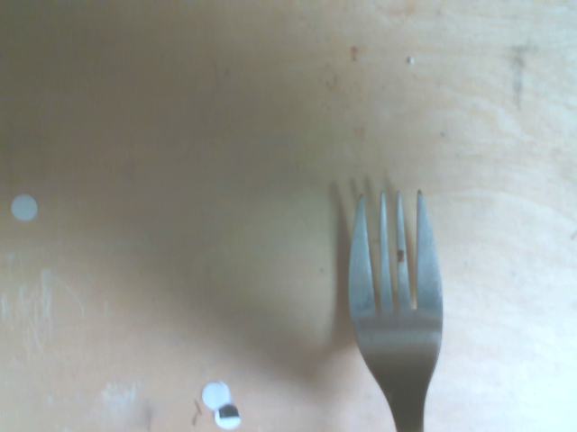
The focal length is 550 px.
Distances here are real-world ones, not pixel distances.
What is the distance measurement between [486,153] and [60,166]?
0.13m

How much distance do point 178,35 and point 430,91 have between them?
0.265 feet

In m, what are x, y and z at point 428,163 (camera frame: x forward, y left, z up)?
(0.173, -0.044, 0.015)

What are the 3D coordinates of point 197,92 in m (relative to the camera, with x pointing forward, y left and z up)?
(0.172, 0.029, 0.037)

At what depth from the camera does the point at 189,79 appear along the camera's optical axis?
0.565ft

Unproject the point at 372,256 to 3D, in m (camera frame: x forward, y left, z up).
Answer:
(0.170, -0.026, -0.014)

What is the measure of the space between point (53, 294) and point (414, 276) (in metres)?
0.11

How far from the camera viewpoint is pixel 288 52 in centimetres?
17.2

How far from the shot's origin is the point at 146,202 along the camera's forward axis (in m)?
0.17

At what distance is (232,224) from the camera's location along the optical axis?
173 millimetres

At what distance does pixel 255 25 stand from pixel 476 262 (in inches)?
4.01

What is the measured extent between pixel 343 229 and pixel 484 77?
6.5 cm

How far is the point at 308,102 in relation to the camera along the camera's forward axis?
0.17 m

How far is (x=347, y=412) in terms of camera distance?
0.17 meters

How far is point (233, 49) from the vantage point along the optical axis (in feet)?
0.56

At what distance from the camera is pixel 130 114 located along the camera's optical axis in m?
0.17

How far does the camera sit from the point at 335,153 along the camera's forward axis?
173mm

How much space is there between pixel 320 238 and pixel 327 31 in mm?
65
